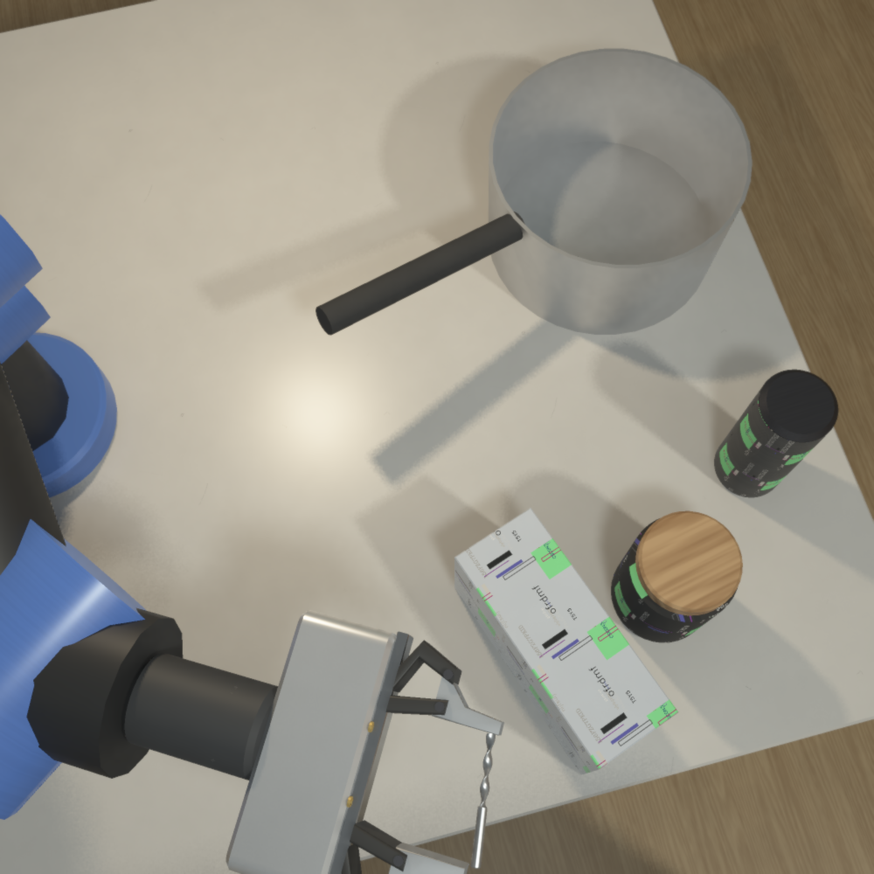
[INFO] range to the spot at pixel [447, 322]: 85 centimeters
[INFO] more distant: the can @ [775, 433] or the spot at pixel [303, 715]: the can @ [775, 433]
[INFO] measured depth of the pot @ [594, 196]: 89 centimeters
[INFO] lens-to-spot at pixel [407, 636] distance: 48 centimeters
